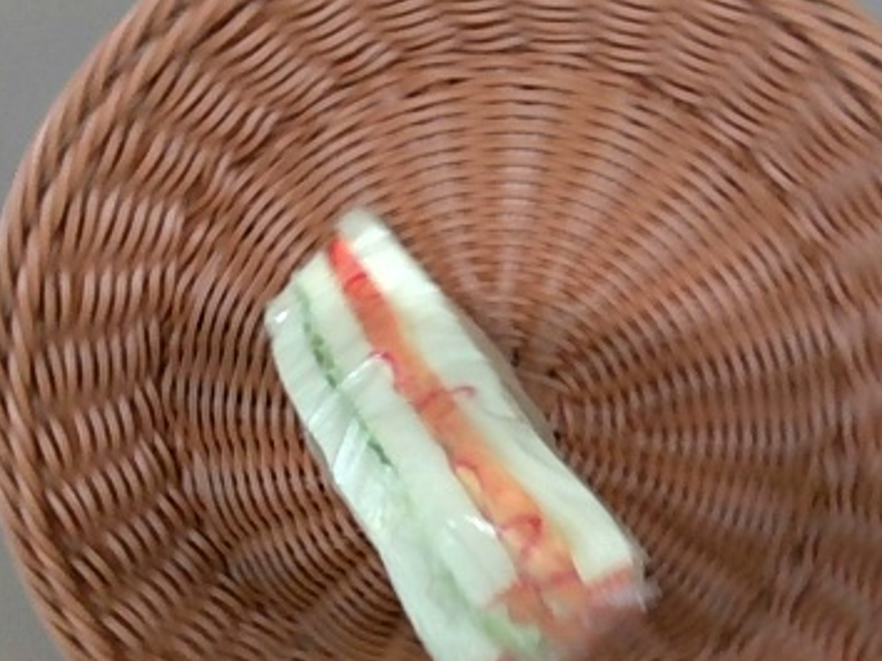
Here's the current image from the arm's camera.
Input: If the camera rolled a half turn around its lens axis, which side of the image would the basket at column 823, row 190 be on, left or right?
Output: left
Input: Turning the camera which way, right or left, would succeed in moving the basket at column 823, row 190 toward the centre of the frame?
Output: right
